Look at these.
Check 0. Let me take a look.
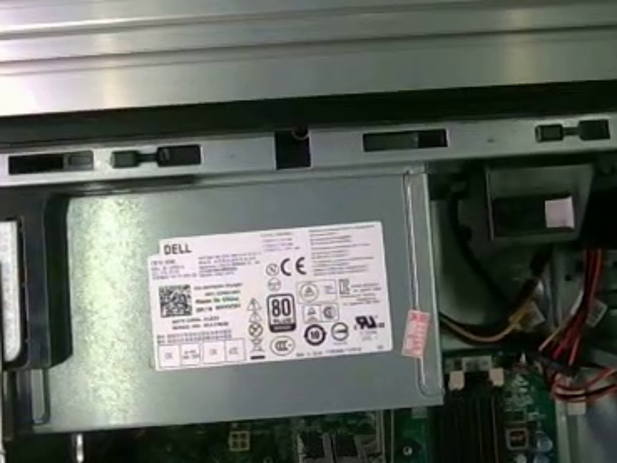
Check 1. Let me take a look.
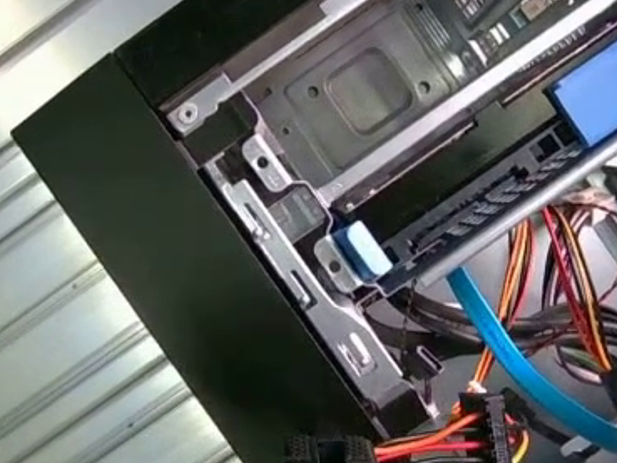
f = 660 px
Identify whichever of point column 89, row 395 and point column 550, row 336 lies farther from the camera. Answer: Point column 89, row 395
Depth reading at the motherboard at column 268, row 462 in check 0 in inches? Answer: Approximately 13.8 inches
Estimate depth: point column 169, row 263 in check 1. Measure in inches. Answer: Approximately 6.9 inches
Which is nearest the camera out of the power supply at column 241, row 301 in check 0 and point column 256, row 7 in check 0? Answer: The power supply at column 241, row 301 in check 0
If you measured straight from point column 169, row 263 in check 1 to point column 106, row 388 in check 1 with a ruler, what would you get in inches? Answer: Approximately 8.2 inches
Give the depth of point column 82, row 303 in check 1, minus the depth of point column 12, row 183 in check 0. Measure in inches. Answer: 5.9 inches
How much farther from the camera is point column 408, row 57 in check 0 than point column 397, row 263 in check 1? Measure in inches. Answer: 7.3 inches
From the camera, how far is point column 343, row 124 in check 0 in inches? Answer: Approximately 8.2 inches
